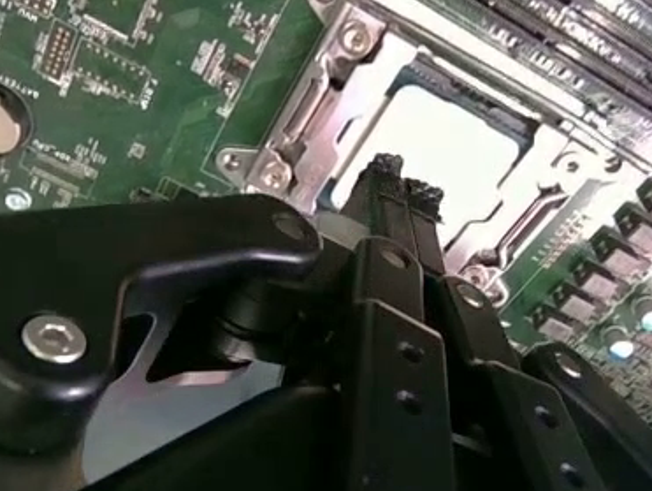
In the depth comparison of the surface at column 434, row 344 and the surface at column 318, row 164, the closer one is the surface at column 434, row 344.
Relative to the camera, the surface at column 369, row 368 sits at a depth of 8.4 cm.
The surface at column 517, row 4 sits 17.2 cm from the camera.
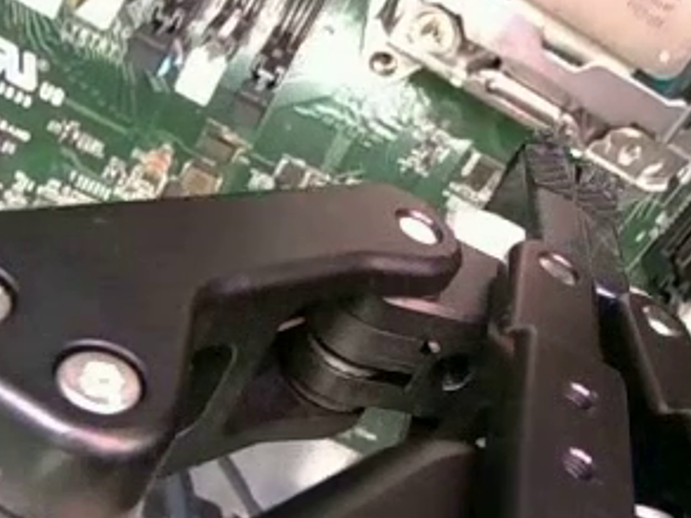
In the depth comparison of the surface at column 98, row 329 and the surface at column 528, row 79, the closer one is the surface at column 98, row 329.
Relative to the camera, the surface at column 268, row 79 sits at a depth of 18.2 cm.
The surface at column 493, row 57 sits 18.2 cm from the camera.
